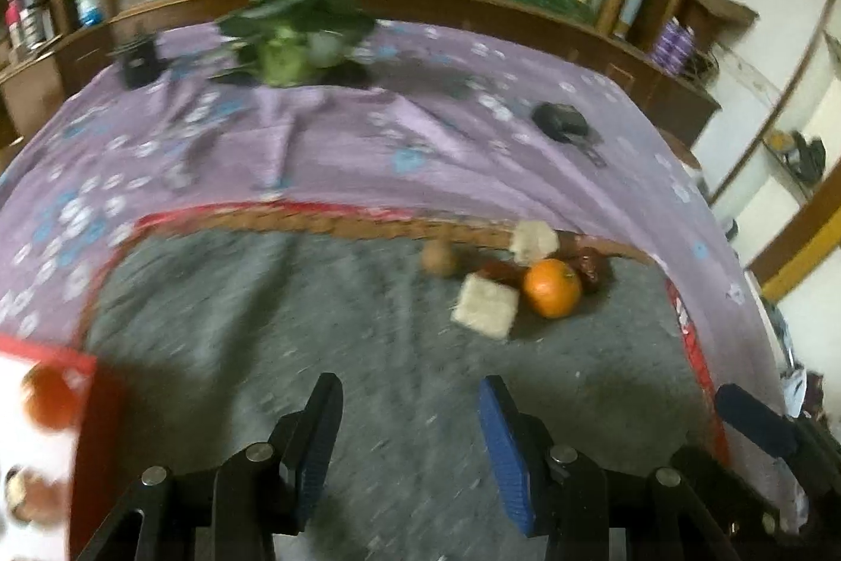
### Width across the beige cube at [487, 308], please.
My estimate is 2.9 cm.

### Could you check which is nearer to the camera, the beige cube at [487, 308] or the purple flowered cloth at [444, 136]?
The beige cube is the nearer one.

